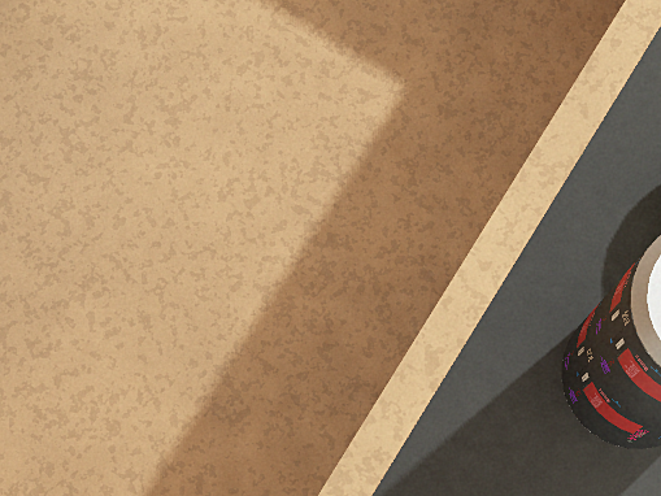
the spot at (303,138) distance from lens (centimetres): 70.1
the spot at (301,195) to the spot at (1,313) straight line (centimetres): 11.6
the spot at (238,299) range from camera (centimetres): 68.6
the spot at (77,292) camera depth (centimetres): 68.4
spatial distance the spot at (53,223) to the spot at (238,299) (centimetres): 7.2
